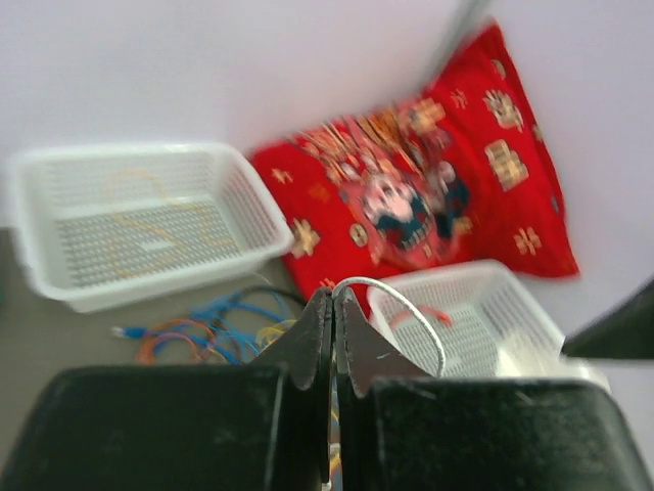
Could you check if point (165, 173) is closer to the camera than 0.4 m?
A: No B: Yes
A: No

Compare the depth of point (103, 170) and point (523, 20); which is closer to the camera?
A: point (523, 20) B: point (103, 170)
B: point (103, 170)

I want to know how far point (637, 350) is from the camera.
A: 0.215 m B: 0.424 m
A: 0.215 m

